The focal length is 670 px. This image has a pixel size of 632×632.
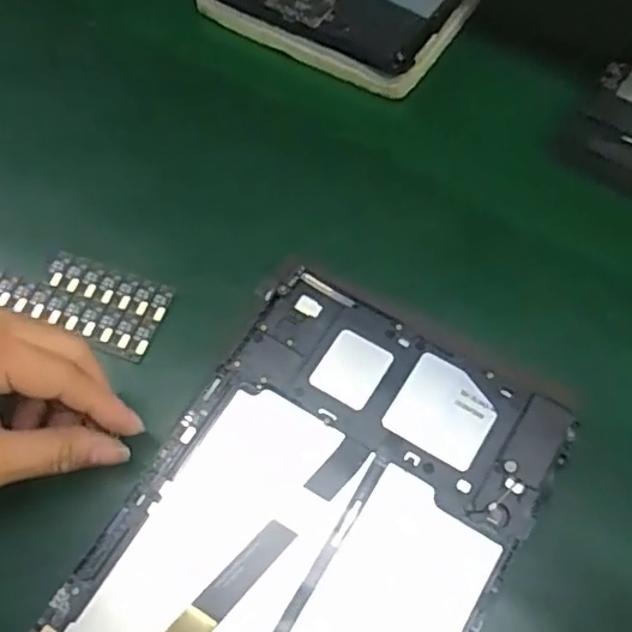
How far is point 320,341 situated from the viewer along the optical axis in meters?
0.308

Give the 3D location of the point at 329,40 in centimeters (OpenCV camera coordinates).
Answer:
(0.8, -15.9, 40.9)

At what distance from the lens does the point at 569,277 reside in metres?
0.348

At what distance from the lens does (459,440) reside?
286 mm

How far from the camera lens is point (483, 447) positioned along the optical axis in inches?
11.20

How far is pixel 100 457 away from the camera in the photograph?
286 millimetres

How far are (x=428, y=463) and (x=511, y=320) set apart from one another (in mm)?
89

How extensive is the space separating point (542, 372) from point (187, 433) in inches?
6.55

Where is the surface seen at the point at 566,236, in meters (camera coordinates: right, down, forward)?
(0.134, -0.040, 0.363)

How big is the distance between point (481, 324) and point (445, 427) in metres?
0.060

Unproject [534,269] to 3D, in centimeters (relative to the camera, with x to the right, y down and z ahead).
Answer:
(11.4, -2.2, 35.2)

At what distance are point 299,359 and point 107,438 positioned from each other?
0.091m

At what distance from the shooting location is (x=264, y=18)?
1.395ft

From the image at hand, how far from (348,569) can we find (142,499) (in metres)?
0.223

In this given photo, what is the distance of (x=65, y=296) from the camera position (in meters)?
0.350

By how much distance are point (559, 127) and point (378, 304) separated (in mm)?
164

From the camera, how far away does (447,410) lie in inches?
11.49

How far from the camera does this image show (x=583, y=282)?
34.8cm
